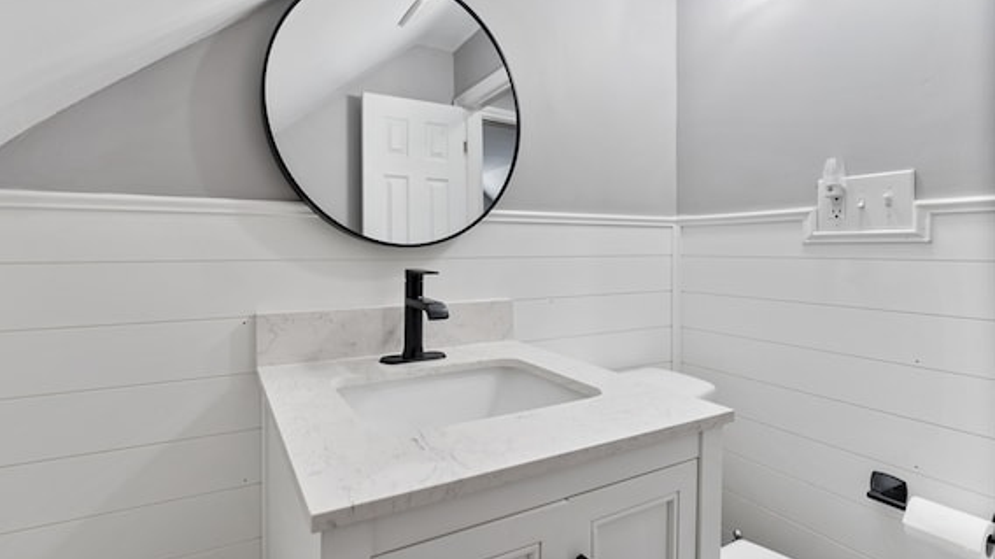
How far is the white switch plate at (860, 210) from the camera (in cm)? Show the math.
Edges: (803, 222), (929, 221)
True size ≈ 27.8 cm
Apparent size = √((929 - 803)² + (222 - 221)²) = 126 px
Focal length ≈ 470 px
Depth = focal length × true size / apparent size = 470 × 27.8 / 126 = 103.7 cm
